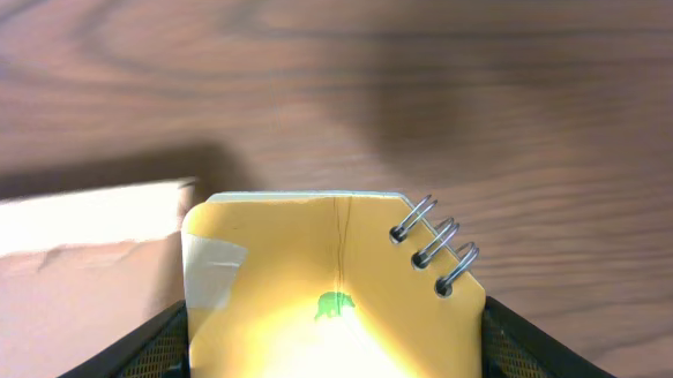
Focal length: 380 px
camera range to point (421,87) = 220 mm
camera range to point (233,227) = 93 mm
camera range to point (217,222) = 93 mm
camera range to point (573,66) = 208 mm
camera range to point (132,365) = 65 mm
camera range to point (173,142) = 243 mm
